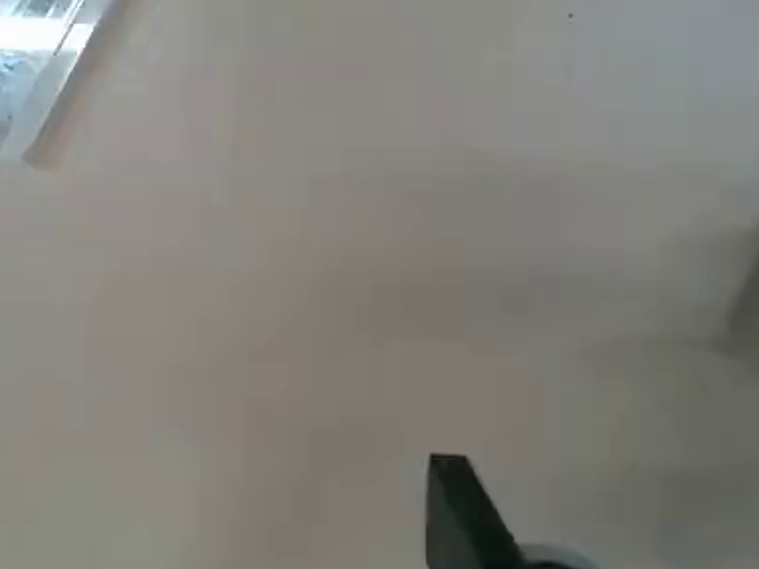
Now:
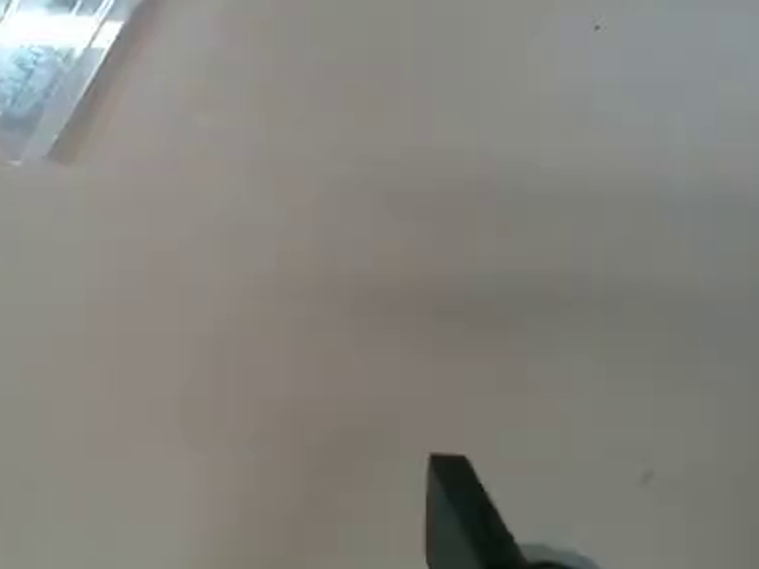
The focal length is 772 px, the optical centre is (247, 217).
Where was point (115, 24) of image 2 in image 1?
[87, 27]
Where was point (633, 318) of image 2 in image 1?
[614, 309]
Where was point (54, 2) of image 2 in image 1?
[25, 7]
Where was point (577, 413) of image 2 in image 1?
[561, 406]
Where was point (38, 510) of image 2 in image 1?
[22, 518]
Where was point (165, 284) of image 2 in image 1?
[143, 287]
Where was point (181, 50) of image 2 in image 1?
[153, 51]
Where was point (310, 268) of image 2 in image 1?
[288, 268]
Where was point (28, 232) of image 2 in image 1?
[4, 239]
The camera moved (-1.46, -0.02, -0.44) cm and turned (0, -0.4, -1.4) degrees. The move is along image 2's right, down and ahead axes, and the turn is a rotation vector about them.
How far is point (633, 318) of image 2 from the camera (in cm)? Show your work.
In image 1: (614, 309)
Lens distortion: small
With the camera's turn undone = (614, 309) rotated by (0, 0.4, 1.4) degrees = (618, 318)
Disparity in x = 618 - 633 = -15 px
Pixels from centre = 618 - 247 = 371 px
Depth = (focal length · move right - pixels from centre · move ahead) / disparity = (772 · (-1.46) - 371 · (-0.44)) / (-15) = (-1127.12 - (-163.24)) / (-15) = -963.88 / (-15) = 64.3 cm
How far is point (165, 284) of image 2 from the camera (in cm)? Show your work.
In image 1: (143, 287)
Lens distortion: small
With the camera's turn undone = (143, 287) rotated by (0, 0.4, 1.4) degrees = (147, 284)
Disparity in x = 147 - 165 = -18 px
Pixels from centre = 147 - 247 = -100 px
Depth = (focal length · move right - pixels from centre · move ahead) / disparity = (772 · (-1.46) - (-100) · (-0.44)) / (-18) = (-1127.12 - 44) / (-18) = -1171.12 / (-18) = 65.1 cm
